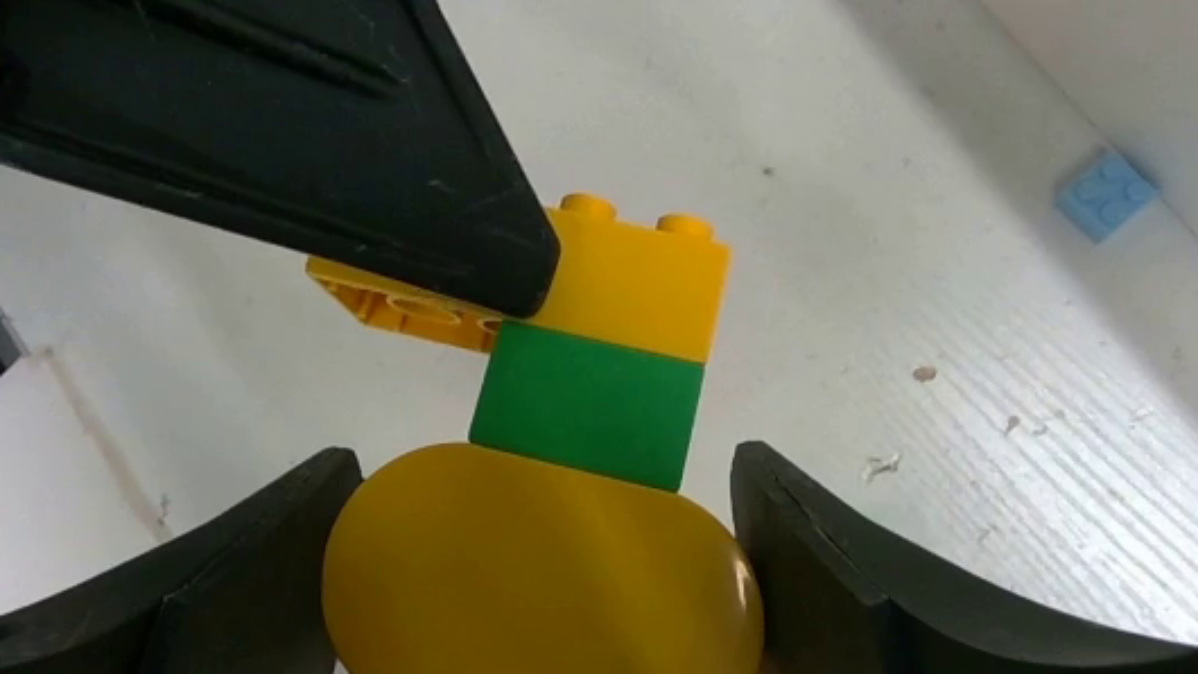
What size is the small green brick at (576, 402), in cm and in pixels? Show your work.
True size ≈ 3.0 cm
Edges: (483, 381), (691, 429)
Apparent size = √((691 - 483)² + (429 - 381)²) = 213 px
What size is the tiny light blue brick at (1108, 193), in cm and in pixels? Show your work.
True size ≈ 1.9 cm
Edges: (1075, 221), (1136, 171)
Apparent size = √((1136 - 1075)² + (221 - 171)²) = 79 px
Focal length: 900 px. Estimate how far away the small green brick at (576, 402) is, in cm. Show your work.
Distance = focal length · true size / apparent size = 900 · 3.0 / 213 = 12.7 cm
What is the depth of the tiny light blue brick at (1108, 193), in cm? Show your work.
Distance = focal length · true size / apparent size = 900 · 1.9 / 79 = 21.6 cm
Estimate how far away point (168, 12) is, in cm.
10.4
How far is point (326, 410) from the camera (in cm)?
27.1
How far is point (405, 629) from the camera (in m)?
0.120
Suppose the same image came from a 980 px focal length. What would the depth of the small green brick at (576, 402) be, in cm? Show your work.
Distance = focal length · true size / apparent size = 980 · 3.0 / 213 = 13.8 cm
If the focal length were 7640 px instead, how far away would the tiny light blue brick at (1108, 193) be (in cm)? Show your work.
Distance = focal length · true size / apparent size = 7640 · 1.9 / 79 = 183.7 cm
